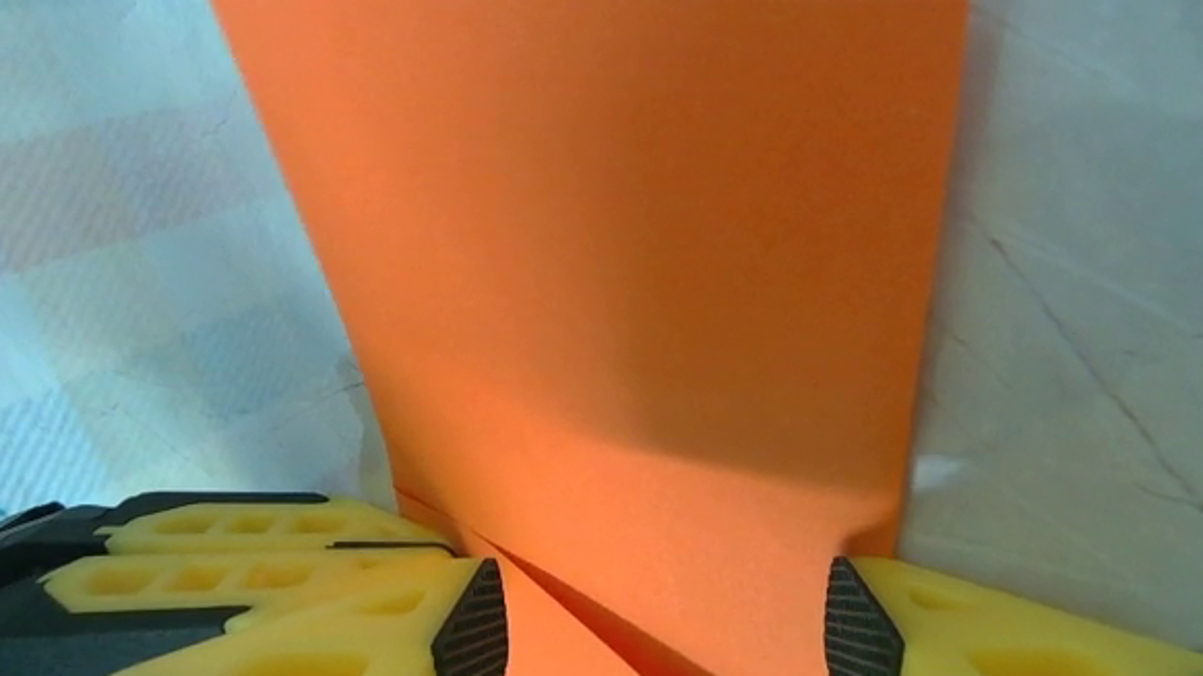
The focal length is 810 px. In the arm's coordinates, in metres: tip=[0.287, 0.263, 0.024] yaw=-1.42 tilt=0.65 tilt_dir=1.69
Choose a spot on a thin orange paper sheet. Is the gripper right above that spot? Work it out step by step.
Thin orange paper sheet: pixel (617, 201)
Spot straight below the gripper: (724, 537)
Gap right in the picture ≈ -0.013 m
Gap up in the picture ≈ 0.042 m
Picture right, in the arm's axes = (cos(yaw), sin(yaw)) = (cos(-1.42), sin(-1.42)) = (0.150, -0.989)
Picture up, in the arm's axes = (-sin(yaw), cos(yaw)) = (0.989, 0.150)
Move = gap right · picture right + gap up · picture up = -0.013 · (0.150, -0.989) + 0.042 · (0.989, 0.150) = (0.040, 0.019) m
Target = tip + move = (0.287, 0.263) + (0.040, 0.019) = (0.327, 0.282) m
Distance to move = √(0.040² + 0.019²) = 0.044 m
Lined up (within 0.02 m)? 0.044 ≥ 0.02, so no
